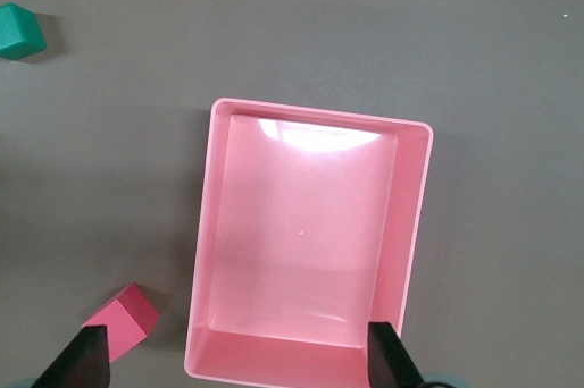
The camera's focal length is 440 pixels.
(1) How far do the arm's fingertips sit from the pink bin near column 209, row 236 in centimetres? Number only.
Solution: 37.8
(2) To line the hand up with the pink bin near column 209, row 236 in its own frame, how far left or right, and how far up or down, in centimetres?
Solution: left 5.6 / down 6.4
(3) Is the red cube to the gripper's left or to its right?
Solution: left
